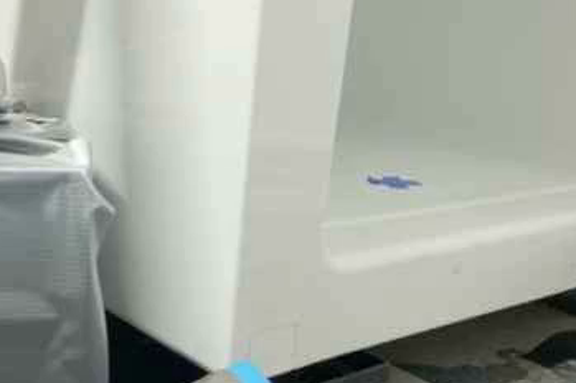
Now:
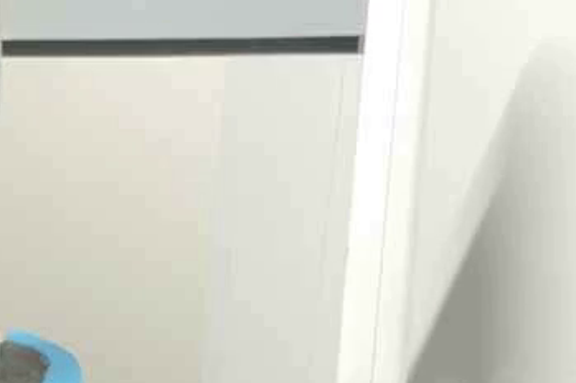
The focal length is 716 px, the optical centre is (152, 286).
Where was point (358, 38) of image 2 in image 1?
out of view
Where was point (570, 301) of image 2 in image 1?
out of view
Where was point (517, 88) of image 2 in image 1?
out of view
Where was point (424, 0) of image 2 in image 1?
out of view
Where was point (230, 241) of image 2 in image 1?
out of view
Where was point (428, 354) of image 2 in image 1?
out of view
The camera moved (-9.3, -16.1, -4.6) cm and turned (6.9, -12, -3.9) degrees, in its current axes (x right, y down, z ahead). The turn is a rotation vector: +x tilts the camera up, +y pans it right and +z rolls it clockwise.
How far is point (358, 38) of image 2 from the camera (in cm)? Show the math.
Same point in image 1: out of view, so can't triangulate
Depth by eye: about 23.3 cm
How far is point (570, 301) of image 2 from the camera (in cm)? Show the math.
Same point in image 1: out of view, so can't triangulate
Depth by eye: about 25.4 cm
